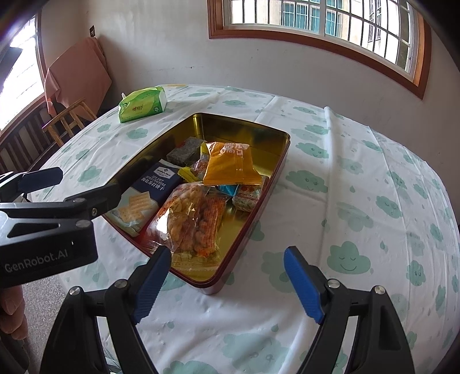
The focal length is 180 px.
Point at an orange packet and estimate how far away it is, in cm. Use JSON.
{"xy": [230, 167], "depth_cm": 19.3}
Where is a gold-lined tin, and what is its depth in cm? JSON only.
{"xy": [247, 127], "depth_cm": 26.9}
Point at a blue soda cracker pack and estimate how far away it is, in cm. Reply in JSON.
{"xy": [149, 190], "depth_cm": 20.2}
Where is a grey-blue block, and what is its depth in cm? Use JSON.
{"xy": [185, 152], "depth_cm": 24.9}
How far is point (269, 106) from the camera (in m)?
0.421
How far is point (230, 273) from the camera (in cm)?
17.0
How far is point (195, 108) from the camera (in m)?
0.411
